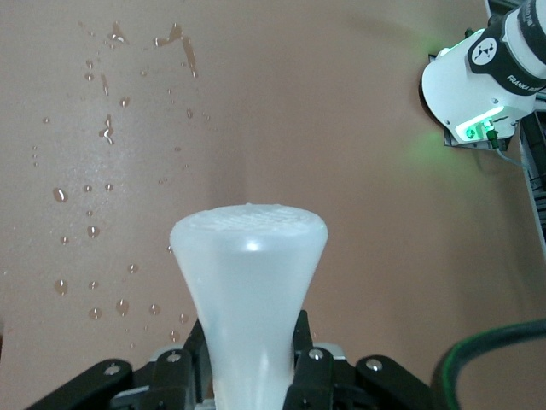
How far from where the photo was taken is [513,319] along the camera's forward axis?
21.60 inches

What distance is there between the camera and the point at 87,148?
37.4 cm

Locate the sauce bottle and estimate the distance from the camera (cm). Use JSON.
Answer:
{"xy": [246, 299], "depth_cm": 12.7}

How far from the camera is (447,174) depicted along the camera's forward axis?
570mm

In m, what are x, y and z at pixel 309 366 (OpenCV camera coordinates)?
(0.011, 0.054, 0.110)

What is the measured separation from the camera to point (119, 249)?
1.186ft

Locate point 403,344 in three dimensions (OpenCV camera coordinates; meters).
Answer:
(0.182, 0.195, 0.463)

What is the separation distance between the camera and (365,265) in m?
0.470

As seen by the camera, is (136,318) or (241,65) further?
(241,65)

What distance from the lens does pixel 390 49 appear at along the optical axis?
1.933ft

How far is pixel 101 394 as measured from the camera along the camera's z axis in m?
0.098

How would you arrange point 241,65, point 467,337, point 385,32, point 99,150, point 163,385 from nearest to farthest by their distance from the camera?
point 163,385 → point 99,150 → point 241,65 → point 467,337 → point 385,32

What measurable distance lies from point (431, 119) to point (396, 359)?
408mm

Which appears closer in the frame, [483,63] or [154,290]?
[154,290]

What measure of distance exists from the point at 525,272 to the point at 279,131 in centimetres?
50.8

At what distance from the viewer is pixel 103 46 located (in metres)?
0.407

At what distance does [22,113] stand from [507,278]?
2.439 ft

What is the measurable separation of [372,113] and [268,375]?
1.618ft
